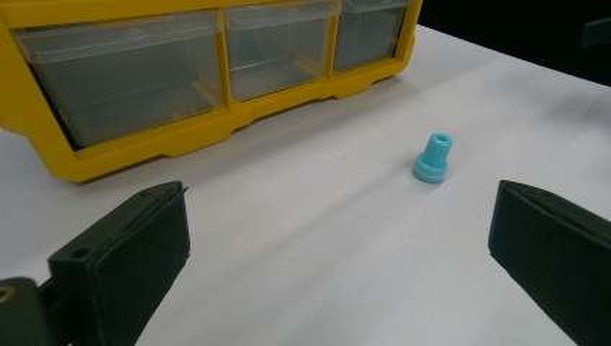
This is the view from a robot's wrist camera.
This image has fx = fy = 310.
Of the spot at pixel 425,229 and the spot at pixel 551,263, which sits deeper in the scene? The spot at pixel 425,229
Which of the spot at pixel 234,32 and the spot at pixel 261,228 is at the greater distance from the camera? The spot at pixel 234,32
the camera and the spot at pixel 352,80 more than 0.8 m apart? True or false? False
